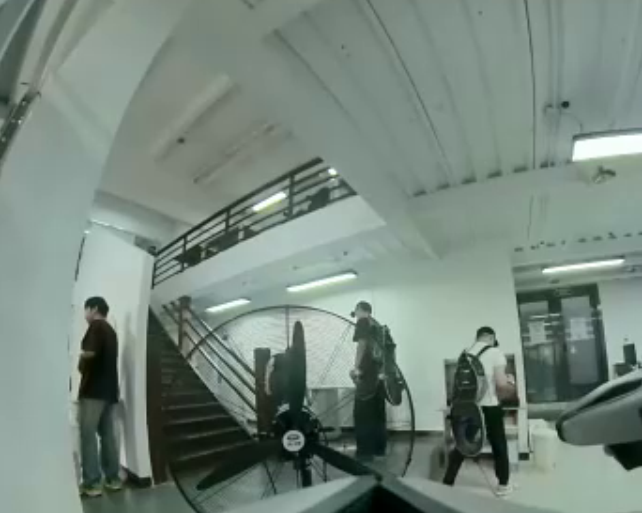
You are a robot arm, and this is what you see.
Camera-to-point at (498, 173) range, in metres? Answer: 2.26 meters
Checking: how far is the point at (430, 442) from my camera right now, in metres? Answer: 2.69 meters
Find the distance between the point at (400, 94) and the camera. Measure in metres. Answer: 1.72 meters
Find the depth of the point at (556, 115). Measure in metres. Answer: 1.57 meters
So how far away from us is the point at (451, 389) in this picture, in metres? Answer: 2.89 meters
